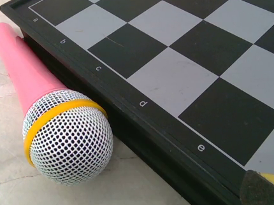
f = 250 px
Pick whichever of the chessboard at (183, 48) and the pink microphone at (53, 125) is closer to the fingertips.
A) the pink microphone B) the chessboard
A
